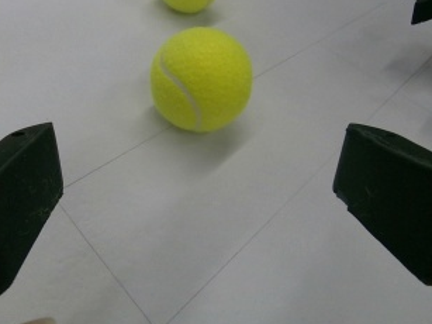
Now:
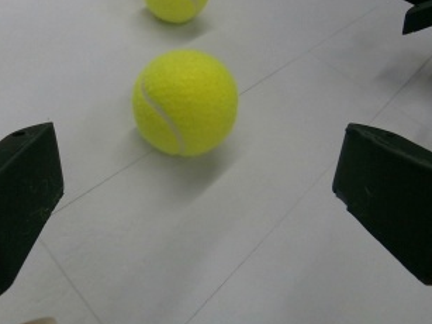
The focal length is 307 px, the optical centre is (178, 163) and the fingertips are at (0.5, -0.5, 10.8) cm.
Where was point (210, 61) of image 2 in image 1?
[226, 37]
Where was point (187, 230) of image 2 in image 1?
[202, 201]
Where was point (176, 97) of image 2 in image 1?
[195, 70]
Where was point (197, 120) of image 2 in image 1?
[214, 92]
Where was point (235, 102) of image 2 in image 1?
[250, 78]
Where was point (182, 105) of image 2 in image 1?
[200, 77]
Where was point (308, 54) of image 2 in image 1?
[317, 45]
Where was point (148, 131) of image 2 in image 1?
[165, 106]
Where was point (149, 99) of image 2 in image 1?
[168, 72]
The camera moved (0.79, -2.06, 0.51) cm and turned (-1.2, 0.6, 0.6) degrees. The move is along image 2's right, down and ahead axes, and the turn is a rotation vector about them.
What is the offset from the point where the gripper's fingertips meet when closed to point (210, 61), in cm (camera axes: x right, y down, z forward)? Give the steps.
Match in image 1: (226, 37)
Lens distortion: small
Corrected for the turn = (226, 37) rotated by (1.2, -0.6, -0.6) degrees = (222, 29)
Shift in y = 29 - 61 = -32 px
Pixels from centre = 29 - 163 = -134 px
Depth = (focal length * move down - pixels from centre * move ahead) / shift = (307 * (-2.06) - (-134) * 0.51) / (-32) = (-632.42 - (-68.34)) / (-32) = -564.08 / (-32) = 17.6 cm
Right of the camera = (x - centre x) * depth / focal length = (210 - 178) * 17.6 / 307 = 1.8 cm
Down from the camera = (y - centre y) * depth / focal length = (61 - 163) * 17.6 / 307 = -5.8 cm
From the fingertips = (right, down, depth) - fingertips = (1.8, -5.8, 17.6) - (0.5, -0.5, 10.8) = (1.3, -5.3, 6.8) cm
Between the fingers? no
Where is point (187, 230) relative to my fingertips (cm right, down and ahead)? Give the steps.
Match in image 1: (202, 201)
Lens distortion: small
Corrected for the turn = (202, 201) rotated by (1.2, -0.6, -0.6) degrees = (199, 194)
Shift in y = 194 - 230 = -36 px
Pixels from centre = 194 - 163 = 31 px
Depth = (focal length * move down - pixels from centre * move ahead) / shift = (307 * (-2.06) - 31 * 0.51) / (-36) = (-632.42 - 15.81) / (-36) = -648.23 / (-36) = 18.0 cm
Right of the camera = (x - centre x) * depth / focal length = (187 - 178) * 18.0 / 307 = 0.5 cm
Down from the camera = (y - centre y) * depth / focal length = (230 - 163) * 18.0 / 307 = 3.9 cm
From the fingertips = (right, down, depth) - fingertips = (0.5, 3.9, 18.0) - (0.5, -0.5, 10.8) = (0.0, 4.4, 7.2) cm
Between the fingers? no
